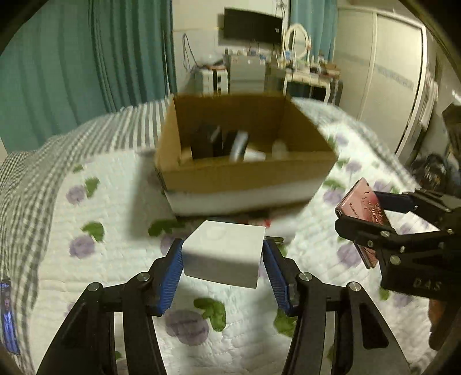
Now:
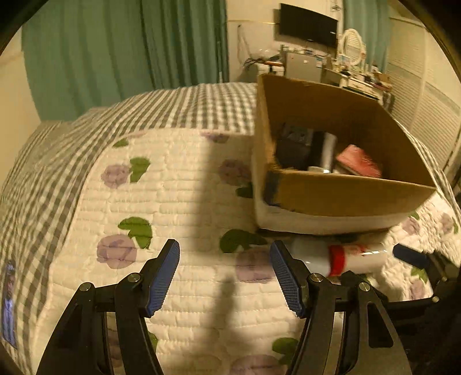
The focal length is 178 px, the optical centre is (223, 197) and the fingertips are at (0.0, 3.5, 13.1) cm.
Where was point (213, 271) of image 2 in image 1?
[145, 251]
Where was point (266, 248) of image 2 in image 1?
[183, 230]
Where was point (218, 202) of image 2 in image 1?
[147, 201]
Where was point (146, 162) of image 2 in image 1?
[96, 181]
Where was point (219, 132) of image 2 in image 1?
[149, 148]
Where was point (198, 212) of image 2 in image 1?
[133, 211]
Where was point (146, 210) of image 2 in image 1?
[98, 216]
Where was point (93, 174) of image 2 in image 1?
[60, 196]
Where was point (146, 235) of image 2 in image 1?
[99, 233]
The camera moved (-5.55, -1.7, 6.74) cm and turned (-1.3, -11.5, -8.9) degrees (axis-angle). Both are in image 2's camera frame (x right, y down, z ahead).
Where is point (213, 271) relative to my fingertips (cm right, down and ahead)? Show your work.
Same point in image 1: (145, 251)
Lens distortion: large, but it mostly cancels out here
Without the rotation = (145, 251) rotated by (1.3, 11.5, 8.9) degrees = (178, 234)
Parallax in y = 234 - 271 = -37 px
Pixels from centre = 234 - 197 = 37 px
Depth = (focal length * move down - pixels from centre * move ahead) / parallax = (178 * (-1.7) - 37 * 6.74) / (-37) = (-302.6 - 249.38) / (-37) = -551.98 / (-37) = 14.9 cm
Right of the camera: about -0.9 cm
Down from the camera: about 6.6 cm
Offset = (right, down, depth) - fingertips = (-0.9, 6.6, 14.9) - (0.0, 3.5, 13.1) = (-0.9, 3.1, 1.8) cm
Is that point where the fingertips would close? no
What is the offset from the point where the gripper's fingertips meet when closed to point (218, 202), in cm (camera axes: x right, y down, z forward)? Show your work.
Same point in image 1: (147, 201)
Lens distortion: too large to triangulate
Estimated depth: about 19.1 cm
Right of the camera = (x - centre x) * depth / focal length = (218 - 223) * 19.1 / 178 = -0.5 cm
Down from the camera = (y - centre y) * depth / focal length = (202 - 197) * 19.1 / 178 = 0.5 cm
Offset = (right, down, depth) - fingertips = (-0.5, 0.5, 19.1) - (0.0, 3.5, 13.1) = (-0.5, -3.0, 6.0) cm
Is that point where the fingertips would close? no
